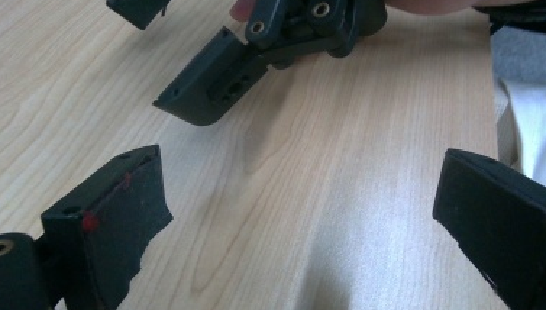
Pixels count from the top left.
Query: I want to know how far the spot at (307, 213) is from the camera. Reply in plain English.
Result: The depth of the spot at (307, 213) is 5.9 inches.
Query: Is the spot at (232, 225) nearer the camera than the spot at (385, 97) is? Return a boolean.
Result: True
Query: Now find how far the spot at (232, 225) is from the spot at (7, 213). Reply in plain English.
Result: From the spot at (7, 213) to the spot at (232, 225) it is 3.9 inches.
